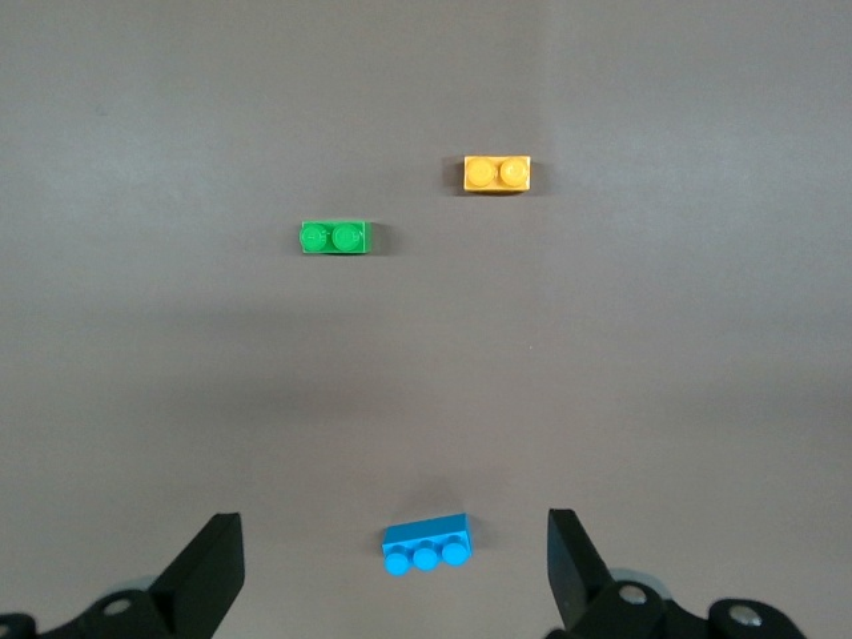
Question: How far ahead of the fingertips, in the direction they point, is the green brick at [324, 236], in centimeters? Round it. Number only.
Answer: 34

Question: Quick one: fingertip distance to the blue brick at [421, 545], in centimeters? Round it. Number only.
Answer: 42

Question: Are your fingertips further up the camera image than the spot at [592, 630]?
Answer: yes

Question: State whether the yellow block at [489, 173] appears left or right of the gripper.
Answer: right

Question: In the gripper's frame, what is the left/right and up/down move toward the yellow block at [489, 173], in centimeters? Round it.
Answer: 7 right and 18 up

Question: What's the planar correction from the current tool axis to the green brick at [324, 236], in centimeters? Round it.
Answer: 9 left and 12 up

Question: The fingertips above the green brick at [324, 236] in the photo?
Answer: no

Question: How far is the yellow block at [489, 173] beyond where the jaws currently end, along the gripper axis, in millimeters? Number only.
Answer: 338

